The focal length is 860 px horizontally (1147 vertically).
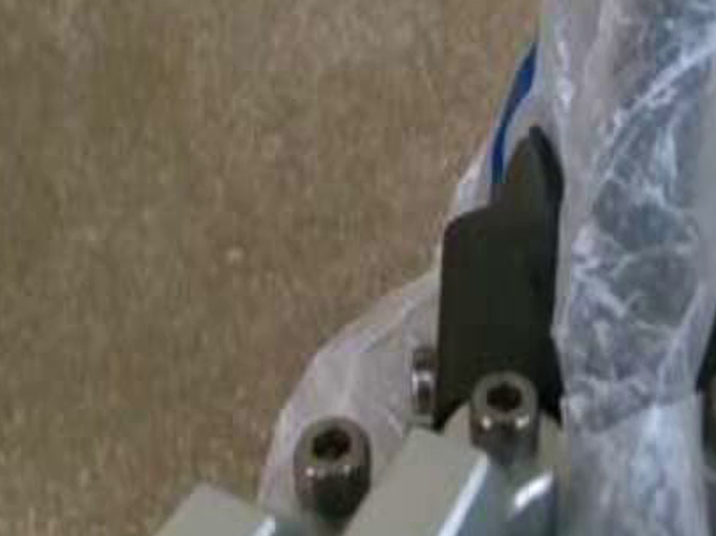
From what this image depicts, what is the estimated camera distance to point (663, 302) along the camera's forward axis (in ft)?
0.312

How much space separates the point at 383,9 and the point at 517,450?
0.357 metres

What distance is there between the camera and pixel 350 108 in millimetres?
412

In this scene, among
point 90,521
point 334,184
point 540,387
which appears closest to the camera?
point 540,387

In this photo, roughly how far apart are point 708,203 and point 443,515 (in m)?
0.042

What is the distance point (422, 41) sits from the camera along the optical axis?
427 millimetres

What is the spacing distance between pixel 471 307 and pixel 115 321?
0.919 ft

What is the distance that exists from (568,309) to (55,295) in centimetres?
31.0

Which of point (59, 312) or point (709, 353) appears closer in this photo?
point (709, 353)

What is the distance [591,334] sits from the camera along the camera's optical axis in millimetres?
96

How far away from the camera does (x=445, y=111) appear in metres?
0.412

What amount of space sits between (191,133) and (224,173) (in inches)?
0.89

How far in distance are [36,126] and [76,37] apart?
0.039 meters

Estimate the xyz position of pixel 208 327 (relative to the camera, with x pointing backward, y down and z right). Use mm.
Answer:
(-370, 18, -59)

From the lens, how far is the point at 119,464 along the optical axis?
34.8 centimetres

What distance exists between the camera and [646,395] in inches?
3.67

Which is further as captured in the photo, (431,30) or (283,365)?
(431,30)

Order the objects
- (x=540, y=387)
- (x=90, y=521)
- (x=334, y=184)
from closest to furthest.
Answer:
(x=540, y=387), (x=90, y=521), (x=334, y=184)

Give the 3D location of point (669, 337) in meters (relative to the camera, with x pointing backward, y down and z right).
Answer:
(-0.095, 0.006, 0.035)

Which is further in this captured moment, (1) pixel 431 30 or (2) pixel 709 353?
(1) pixel 431 30

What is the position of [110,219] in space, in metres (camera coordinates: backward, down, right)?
(-0.387, -0.016, -0.103)

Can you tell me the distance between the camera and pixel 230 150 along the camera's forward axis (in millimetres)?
401

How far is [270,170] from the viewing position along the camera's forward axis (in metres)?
0.398
